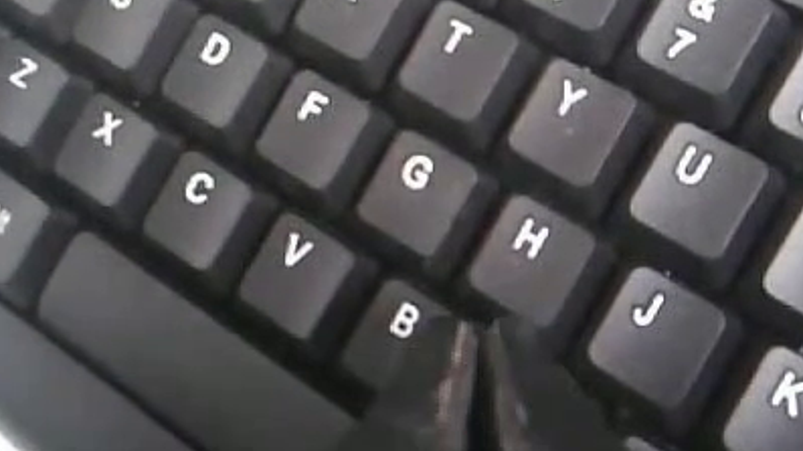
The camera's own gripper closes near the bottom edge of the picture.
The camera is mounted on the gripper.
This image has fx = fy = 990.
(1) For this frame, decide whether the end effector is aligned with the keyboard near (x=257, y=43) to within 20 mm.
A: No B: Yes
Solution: A: No
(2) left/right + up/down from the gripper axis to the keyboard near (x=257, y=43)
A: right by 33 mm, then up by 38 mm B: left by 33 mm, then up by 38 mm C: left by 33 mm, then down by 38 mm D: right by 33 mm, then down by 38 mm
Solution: B: left by 33 mm, then up by 38 mm
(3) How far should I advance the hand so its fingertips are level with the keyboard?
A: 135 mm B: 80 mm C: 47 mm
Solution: C: 47 mm
